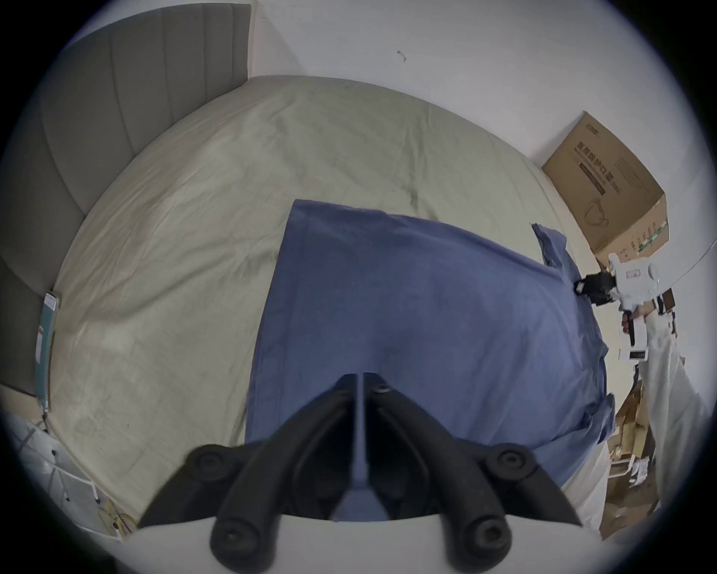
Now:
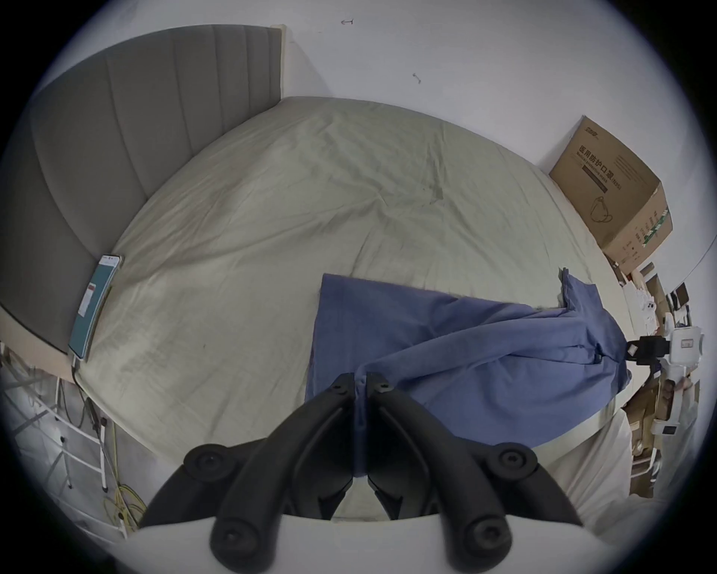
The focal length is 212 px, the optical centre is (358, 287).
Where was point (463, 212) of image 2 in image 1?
[445, 223]
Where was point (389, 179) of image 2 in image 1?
[347, 178]
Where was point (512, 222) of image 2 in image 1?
[505, 233]
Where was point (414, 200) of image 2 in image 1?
[378, 208]
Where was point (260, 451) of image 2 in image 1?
on the gripper
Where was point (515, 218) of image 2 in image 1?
[508, 227]
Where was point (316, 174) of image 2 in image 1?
[251, 175]
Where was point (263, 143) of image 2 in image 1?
[204, 135]
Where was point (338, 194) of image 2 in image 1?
[271, 206]
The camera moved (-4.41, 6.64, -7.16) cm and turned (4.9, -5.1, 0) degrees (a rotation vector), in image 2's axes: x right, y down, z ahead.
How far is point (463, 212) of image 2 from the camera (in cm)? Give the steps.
Same point in image 1: (445, 223)
Lens distortion: too large to triangulate
Estimated depth ≈ 31.9 cm
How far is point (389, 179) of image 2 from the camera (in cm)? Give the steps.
Same point in image 1: (347, 178)
Lens distortion: too large to triangulate
Estimated depth ≈ 32.9 cm
